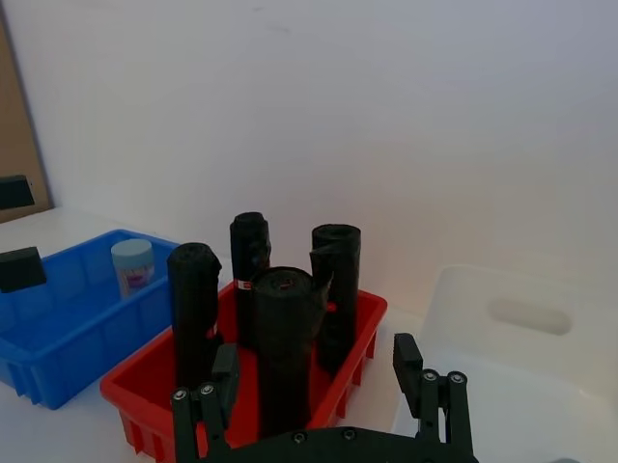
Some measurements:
[request] Any jar in view? (Y/N)
[reply] Y.
[request] what is distance of the surface at (527,78) to the camera
[reply] I'd say 377 mm.
[request] distance camera the surface at (520,199)
[reply] It's about 417 mm away.
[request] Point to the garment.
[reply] No garment in view, so I can't say.
